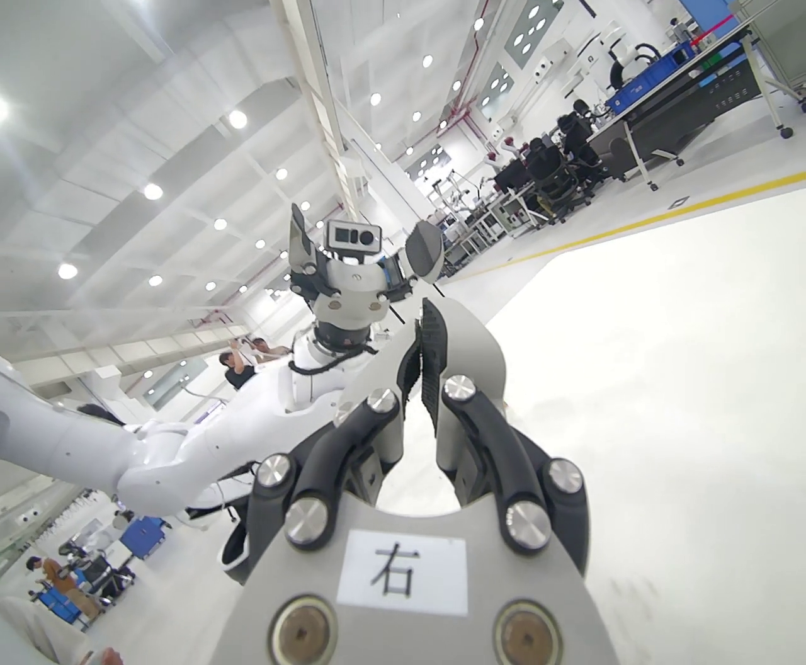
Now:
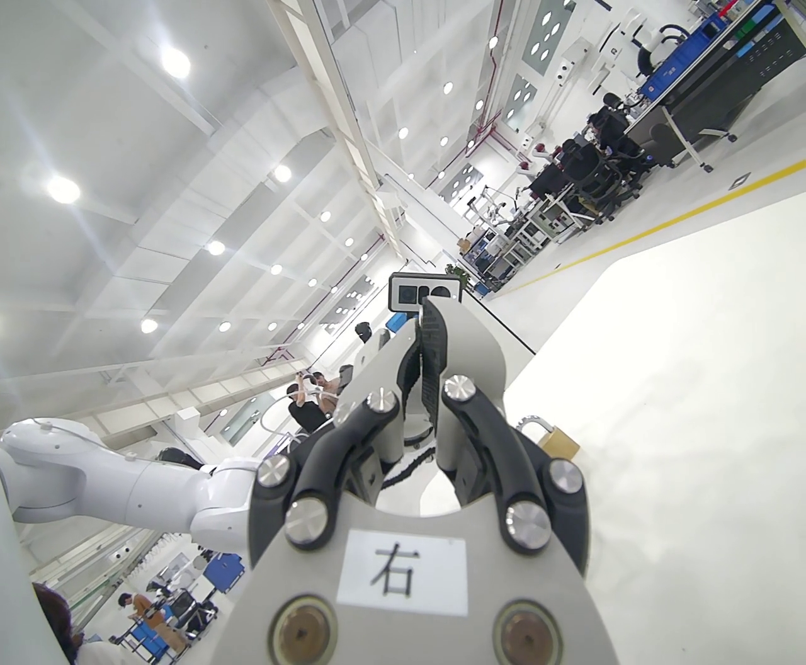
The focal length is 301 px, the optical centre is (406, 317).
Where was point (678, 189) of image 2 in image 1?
[625, 202]
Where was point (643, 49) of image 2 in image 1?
[617, 62]
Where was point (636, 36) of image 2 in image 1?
[613, 49]
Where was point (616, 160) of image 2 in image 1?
[576, 166]
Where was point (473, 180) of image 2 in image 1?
[440, 162]
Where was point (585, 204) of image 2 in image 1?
[542, 203]
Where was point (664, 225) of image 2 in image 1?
[606, 234]
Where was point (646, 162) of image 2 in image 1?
[601, 173]
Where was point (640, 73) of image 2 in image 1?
[610, 85]
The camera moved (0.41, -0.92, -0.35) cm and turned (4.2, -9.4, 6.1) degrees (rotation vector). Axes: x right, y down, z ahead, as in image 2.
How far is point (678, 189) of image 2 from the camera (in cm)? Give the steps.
Same point in image 1: (625, 202)
Lens distortion: too large to triangulate
Depth by eye ≈ 260.1 cm
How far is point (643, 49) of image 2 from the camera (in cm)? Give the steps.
Same point in image 1: (617, 62)
Lens distortion: too large to triangulate
Depth by eye ≈ 262.7 cm
